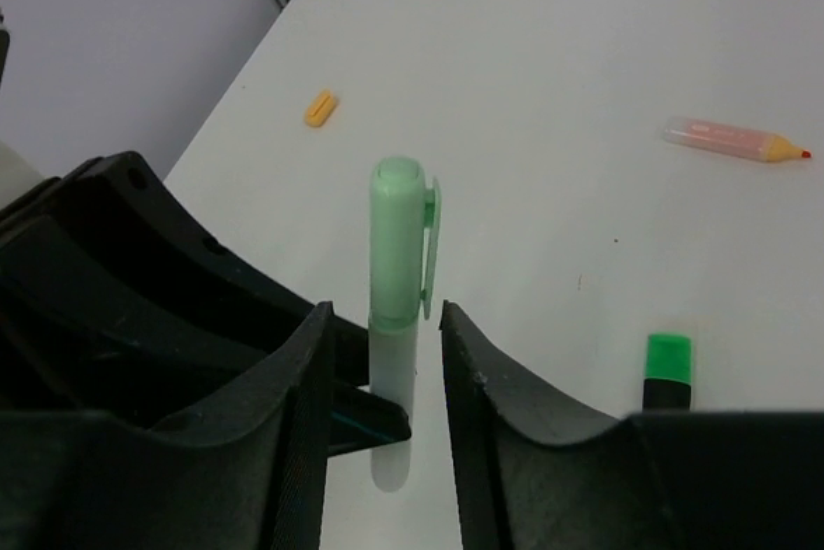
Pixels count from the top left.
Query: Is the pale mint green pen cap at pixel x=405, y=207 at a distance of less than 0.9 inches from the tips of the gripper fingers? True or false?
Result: false
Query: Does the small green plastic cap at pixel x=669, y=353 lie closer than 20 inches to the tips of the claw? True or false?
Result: true
